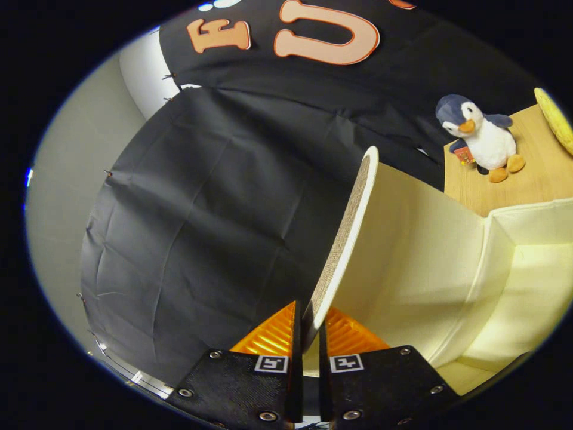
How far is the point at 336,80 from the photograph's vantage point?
0.584m

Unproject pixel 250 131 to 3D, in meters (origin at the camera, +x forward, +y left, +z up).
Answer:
(0.776, 0.167, 0.418)

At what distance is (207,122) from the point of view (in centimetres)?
82.1

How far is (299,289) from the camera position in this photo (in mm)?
626

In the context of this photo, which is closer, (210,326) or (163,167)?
(210,326)

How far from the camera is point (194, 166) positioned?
0.755 m

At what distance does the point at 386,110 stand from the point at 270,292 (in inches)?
36.45

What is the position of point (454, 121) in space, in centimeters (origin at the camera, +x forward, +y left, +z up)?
(21.5, -29.4, 20.5)

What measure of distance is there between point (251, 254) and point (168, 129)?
0.894m

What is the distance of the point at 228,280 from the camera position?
24.92 inches

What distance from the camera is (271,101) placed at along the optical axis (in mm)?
767

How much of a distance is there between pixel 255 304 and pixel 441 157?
3.369 feet

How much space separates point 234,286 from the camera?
628 mm

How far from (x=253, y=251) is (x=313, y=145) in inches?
20.60

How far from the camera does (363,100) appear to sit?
0.617 metres

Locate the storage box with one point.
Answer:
(519, 280)

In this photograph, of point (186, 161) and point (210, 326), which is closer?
point (210, 326)

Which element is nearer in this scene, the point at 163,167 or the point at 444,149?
the point at 444,149
